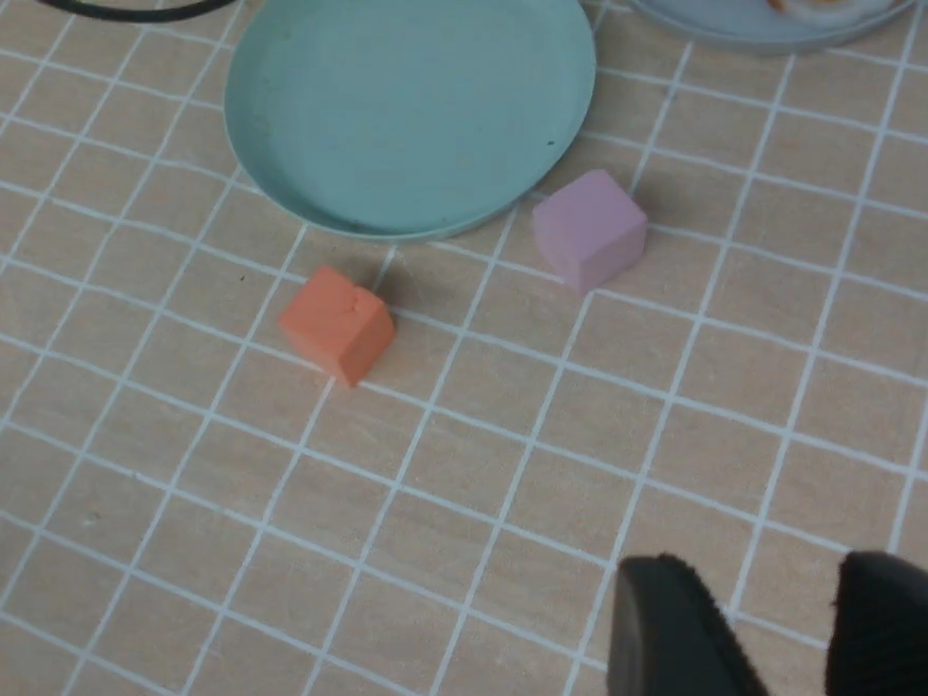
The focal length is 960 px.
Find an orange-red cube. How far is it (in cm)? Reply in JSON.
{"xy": [334, 320], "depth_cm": 42.4}
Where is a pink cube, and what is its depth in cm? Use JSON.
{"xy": [587, 220], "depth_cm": 41.7}
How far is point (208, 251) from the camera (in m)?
0.493
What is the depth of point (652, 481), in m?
0.404
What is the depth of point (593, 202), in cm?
42.0
